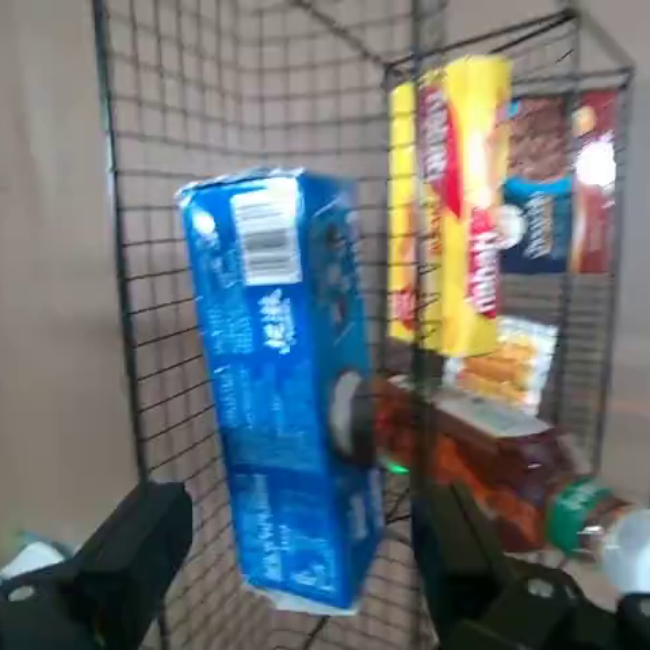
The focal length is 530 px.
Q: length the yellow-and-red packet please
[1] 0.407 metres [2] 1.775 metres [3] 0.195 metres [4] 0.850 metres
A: 3
